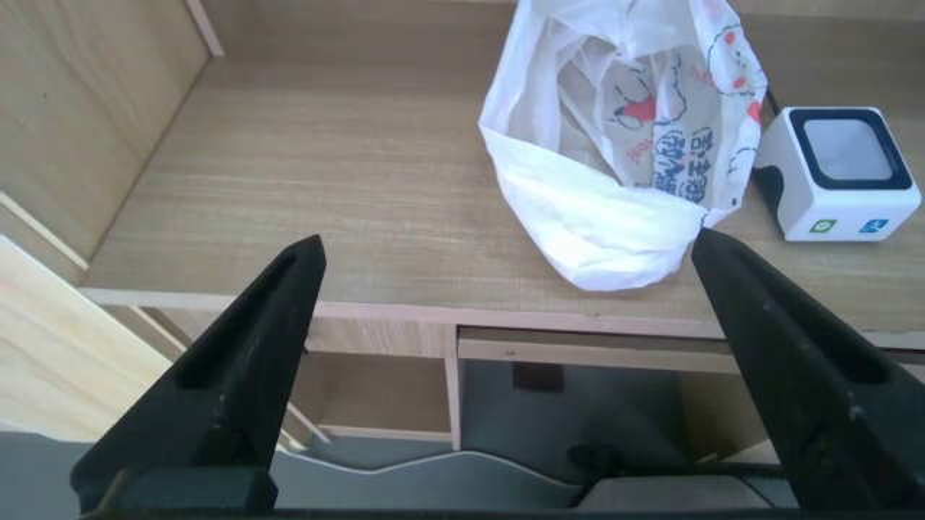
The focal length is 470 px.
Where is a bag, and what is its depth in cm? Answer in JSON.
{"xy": [622, 146], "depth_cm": 47.3}
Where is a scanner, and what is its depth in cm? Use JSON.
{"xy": [839, 171], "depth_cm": 39.7}
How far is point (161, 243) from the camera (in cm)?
40.9
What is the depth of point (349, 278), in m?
0.394
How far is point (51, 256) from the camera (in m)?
0.368
